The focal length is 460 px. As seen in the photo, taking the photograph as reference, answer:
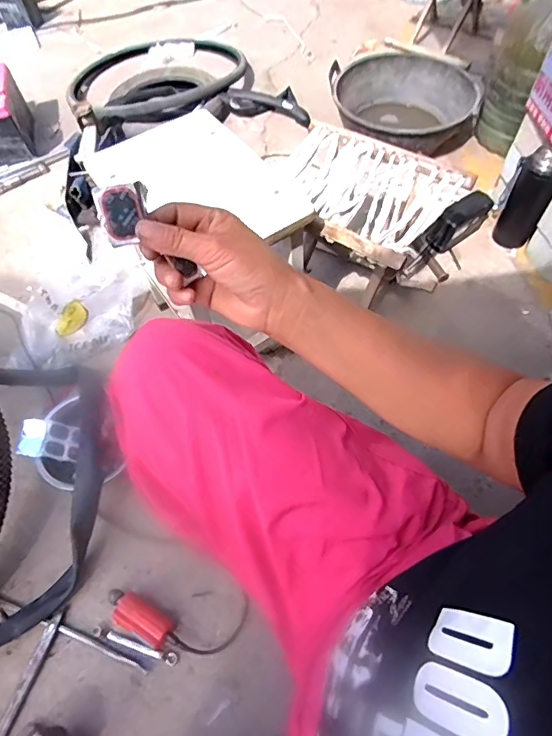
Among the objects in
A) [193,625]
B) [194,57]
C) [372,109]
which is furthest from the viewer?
[194,57]

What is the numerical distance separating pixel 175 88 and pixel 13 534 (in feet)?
4.320

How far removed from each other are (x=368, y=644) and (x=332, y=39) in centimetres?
184.8

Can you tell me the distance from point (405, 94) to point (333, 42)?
47.1 cm

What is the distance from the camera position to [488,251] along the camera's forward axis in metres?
1.055

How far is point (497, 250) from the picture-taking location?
1.055m

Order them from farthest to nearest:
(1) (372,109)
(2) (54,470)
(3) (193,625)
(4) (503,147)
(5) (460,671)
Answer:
1. (1) (372,109)
2. (4) (503,147)
3. (2) (54,470)
4. (3) (193,625)
5. (5) (460,671)

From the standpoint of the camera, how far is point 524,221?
999 mm

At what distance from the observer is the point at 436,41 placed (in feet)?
5.160

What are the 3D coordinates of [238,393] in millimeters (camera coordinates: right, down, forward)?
(-32, 22, 390)

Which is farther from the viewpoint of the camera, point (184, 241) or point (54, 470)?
point (54, 470)

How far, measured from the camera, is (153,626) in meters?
0.682

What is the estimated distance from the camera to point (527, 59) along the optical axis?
104.4cm

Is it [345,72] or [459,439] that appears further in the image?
[345,72]

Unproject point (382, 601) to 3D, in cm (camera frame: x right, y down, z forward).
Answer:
(5.9, 13.0, 25.5)

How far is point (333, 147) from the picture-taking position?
0.824 m

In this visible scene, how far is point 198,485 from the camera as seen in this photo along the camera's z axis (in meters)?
0.395

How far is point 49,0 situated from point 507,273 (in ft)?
6.802

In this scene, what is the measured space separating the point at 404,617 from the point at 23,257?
1.213 metres

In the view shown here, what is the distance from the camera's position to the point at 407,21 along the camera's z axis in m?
1.564

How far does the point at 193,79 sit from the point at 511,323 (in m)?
1.215

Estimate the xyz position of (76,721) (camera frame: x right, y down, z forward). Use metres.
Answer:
(-0.286, 0.505, 0.656)

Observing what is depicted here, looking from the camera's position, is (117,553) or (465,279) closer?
(117,553)
